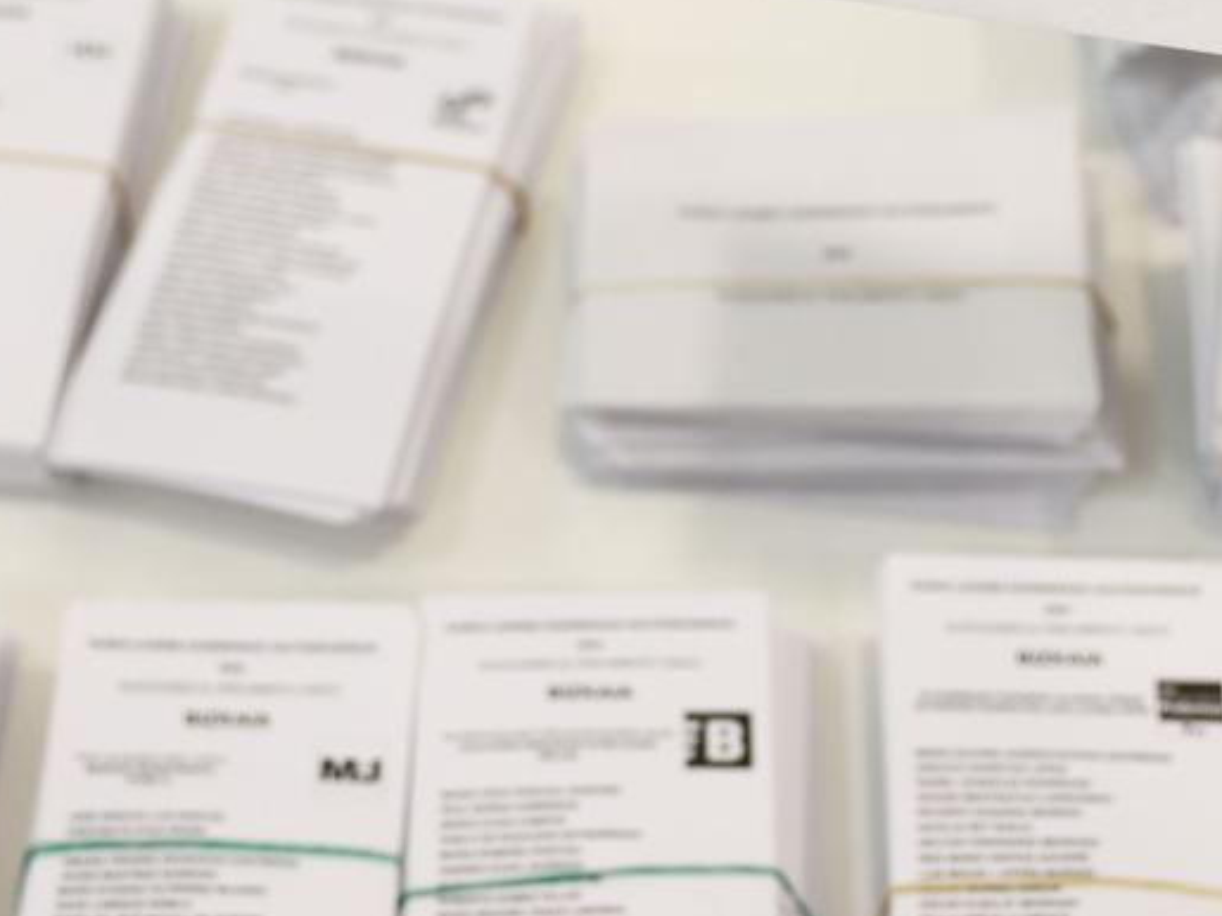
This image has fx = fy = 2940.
<question>Guess how far the green rubber band @ [641, 874] is from the lens. Use m. Reply in plain English.</question>
<answer>Estimated at 0.784 m.</answer>
<question>Find the distance between pixel [902, 157] and the camera. Use m. Reply in plain English.</question>
<answer>Maybe 0.898 m.</answer>
<question>Estimate how far from the lens pixel [466, 537] is. Use m. Reply in plain English.</question>
<answer>Estimated at 0.895 m.</answer>
